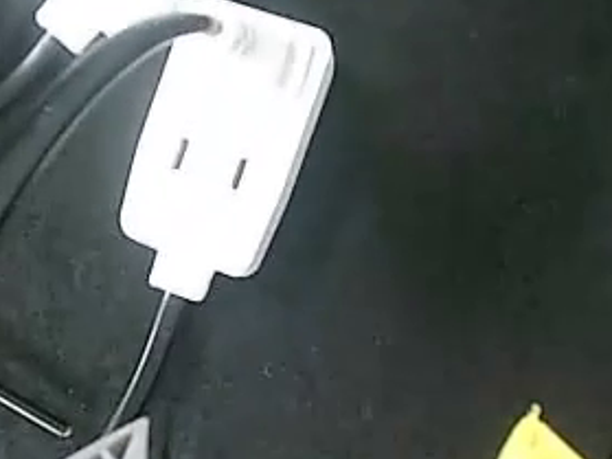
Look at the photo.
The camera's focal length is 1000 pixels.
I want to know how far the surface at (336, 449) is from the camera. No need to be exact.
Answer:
approximately 0.20 metres
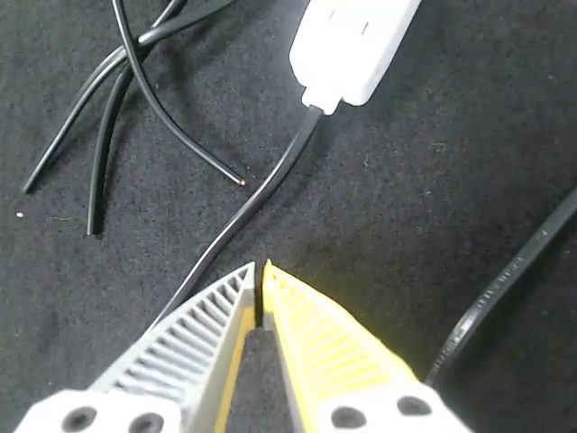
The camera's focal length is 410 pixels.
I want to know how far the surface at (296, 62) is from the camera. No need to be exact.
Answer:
approximately 0.13 metres
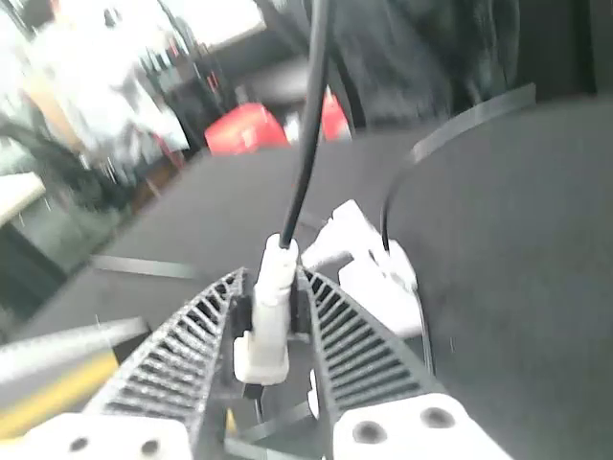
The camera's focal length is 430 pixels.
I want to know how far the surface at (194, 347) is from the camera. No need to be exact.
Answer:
approximately 0.10 metres
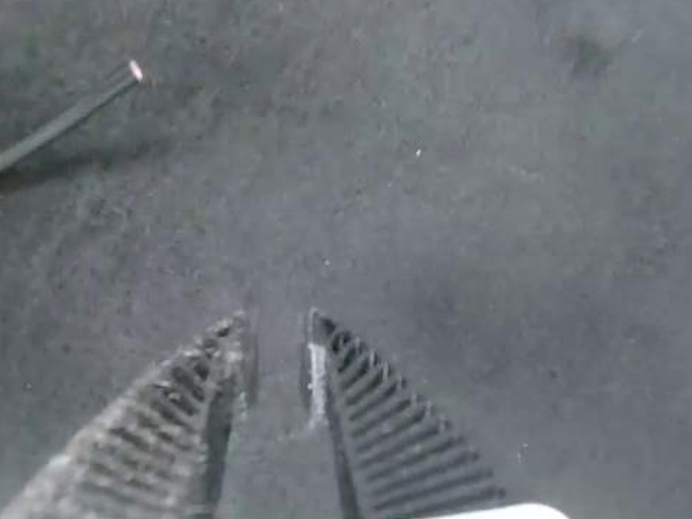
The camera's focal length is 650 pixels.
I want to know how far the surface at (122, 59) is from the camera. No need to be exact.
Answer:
approximately 0.17 metres
